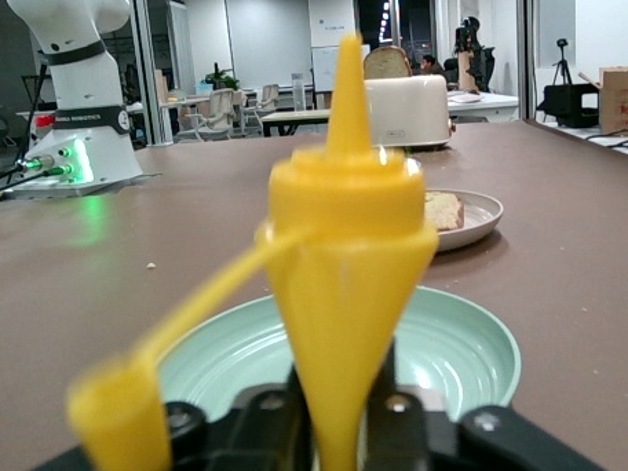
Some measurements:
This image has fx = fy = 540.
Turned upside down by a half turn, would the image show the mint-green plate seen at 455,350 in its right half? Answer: No.
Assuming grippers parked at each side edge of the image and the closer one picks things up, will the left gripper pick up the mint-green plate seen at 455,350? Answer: No.
